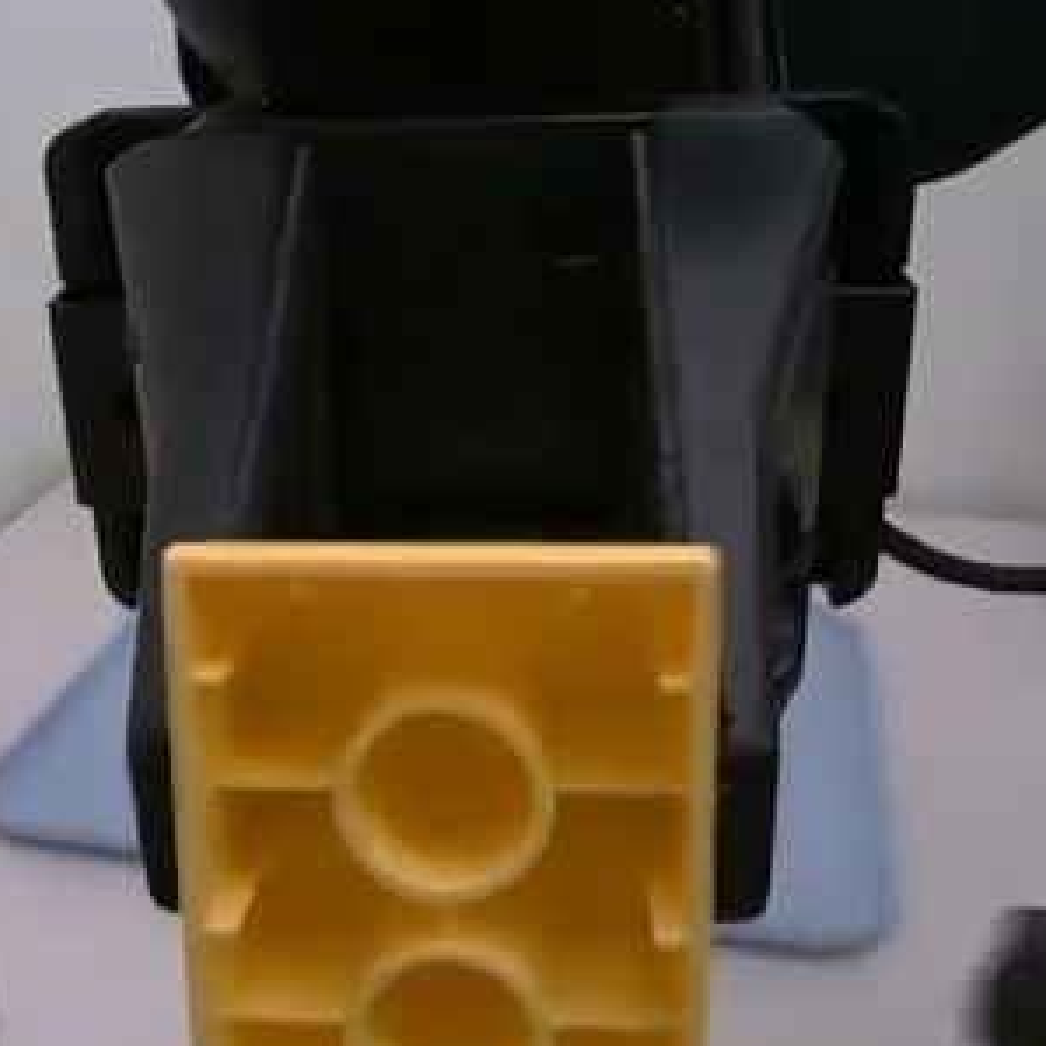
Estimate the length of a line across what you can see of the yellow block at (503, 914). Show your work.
Actual size: about 3.1 cm
Endpoints: (187, 911), (708, 916)
Apparent size = sqrt((708 - 187)^2 + (916 - 911)^2) = 521 px
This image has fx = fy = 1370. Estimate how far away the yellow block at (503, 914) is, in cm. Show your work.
Depth = focal length * actual size / apparent size = 1370 * 3.1 / 521 = 8.2 cm
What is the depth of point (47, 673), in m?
0.71
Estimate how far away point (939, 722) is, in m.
0.67
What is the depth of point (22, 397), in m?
0.90
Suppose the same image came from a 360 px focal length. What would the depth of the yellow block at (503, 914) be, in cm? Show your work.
Depth = focal length * actual size / apparent size = 360 * 3.1 / 521 = 2.1 cm
